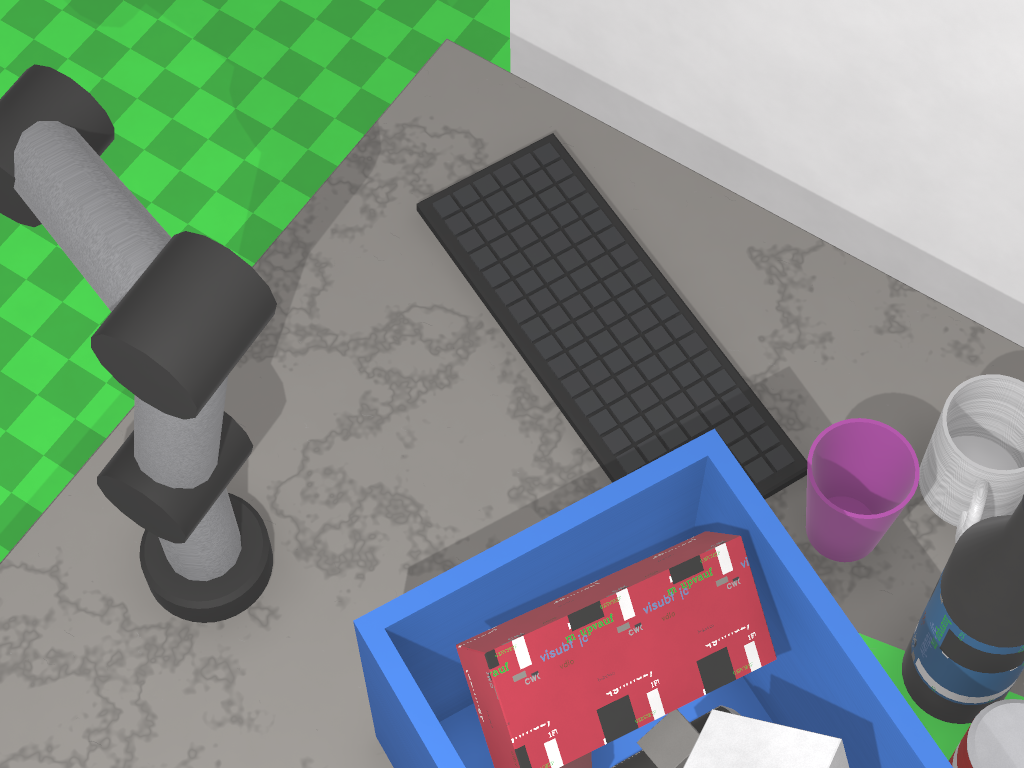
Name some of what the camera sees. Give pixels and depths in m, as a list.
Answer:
- keyboard (600, 319): 1.553 m
- mug (984, 439): 1.515 m

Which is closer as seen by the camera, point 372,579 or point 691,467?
point 691,467

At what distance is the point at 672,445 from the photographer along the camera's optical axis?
1.498 meters

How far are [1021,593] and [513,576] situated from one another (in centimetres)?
31.3

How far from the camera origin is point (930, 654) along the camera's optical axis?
1.351 m

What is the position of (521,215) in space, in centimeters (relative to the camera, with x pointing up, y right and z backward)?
(13.4, 0.8, -159.9)

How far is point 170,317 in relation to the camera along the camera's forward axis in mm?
1074

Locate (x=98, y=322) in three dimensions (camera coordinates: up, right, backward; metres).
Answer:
(0.070, -0.473, -2.296)

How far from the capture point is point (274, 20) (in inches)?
98.47

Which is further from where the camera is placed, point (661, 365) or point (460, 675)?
point (661, 365)

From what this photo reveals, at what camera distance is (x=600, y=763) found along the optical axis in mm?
1397

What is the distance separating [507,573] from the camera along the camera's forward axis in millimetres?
1248

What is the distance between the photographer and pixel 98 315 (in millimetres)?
2300

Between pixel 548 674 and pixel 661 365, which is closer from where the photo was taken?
pixel 548 674

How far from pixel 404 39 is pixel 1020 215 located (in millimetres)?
1062

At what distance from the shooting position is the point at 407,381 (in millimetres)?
1544

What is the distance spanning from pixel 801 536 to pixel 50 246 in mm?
1177

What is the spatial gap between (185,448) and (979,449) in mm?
623
